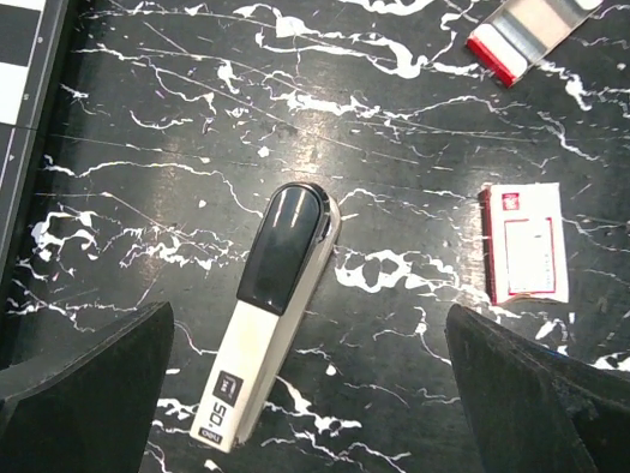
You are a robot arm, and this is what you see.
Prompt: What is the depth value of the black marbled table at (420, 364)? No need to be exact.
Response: around 11 inches

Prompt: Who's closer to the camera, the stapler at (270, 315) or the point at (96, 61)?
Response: the stapler at (270, 315)

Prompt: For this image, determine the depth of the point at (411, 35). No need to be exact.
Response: around 11 inches

